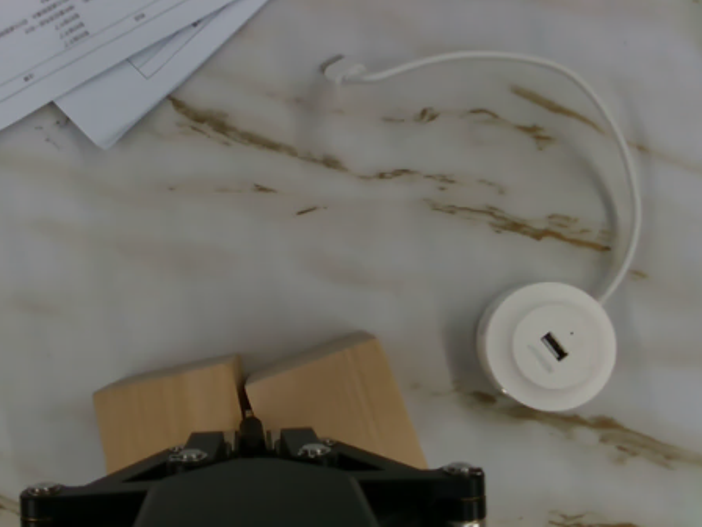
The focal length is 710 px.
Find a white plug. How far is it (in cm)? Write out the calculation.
Location: (544, 330)
Edge pixels: (478, 346), (615, 346)
Size in the image = 615 - 478 = 137 px
Actual size: about 6.1 cm
Distance from the camera = focal length * actual size / size in the image = 710 * 6.1 / 137 = 31.6 cm
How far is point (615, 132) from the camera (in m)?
0.350
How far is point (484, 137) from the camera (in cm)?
35.4
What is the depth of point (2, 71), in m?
0.361
